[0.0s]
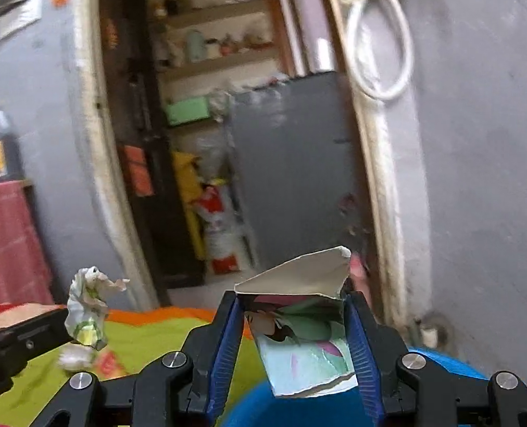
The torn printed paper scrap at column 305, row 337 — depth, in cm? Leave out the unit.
12.0
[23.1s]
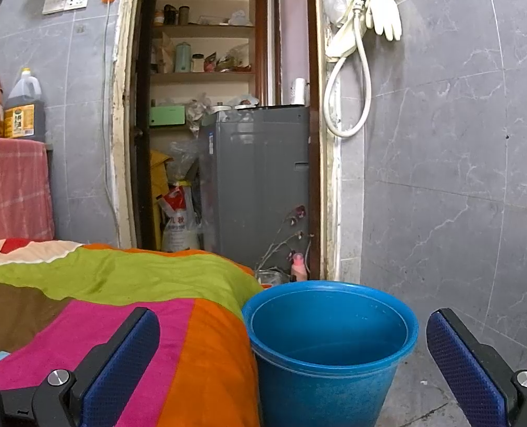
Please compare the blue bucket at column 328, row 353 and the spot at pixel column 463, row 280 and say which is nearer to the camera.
blue bucket at column 328, row 353
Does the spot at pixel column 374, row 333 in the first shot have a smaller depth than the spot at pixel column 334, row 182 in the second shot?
yes
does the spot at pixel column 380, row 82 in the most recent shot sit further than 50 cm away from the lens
yes
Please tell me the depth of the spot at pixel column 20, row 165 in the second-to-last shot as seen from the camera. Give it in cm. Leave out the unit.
68.1
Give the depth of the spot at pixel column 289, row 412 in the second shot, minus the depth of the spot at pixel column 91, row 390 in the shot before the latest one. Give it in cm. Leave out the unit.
32.4
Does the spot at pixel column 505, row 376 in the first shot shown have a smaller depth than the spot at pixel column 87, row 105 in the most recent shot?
yes
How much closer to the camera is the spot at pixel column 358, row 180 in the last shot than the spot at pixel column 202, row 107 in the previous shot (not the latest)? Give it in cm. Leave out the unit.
68.8
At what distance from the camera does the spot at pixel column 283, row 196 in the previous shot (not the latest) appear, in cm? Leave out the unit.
115.1
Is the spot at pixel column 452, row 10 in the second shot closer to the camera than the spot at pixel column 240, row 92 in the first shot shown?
yes
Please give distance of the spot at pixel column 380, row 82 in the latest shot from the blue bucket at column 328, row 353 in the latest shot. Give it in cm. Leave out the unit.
83.6
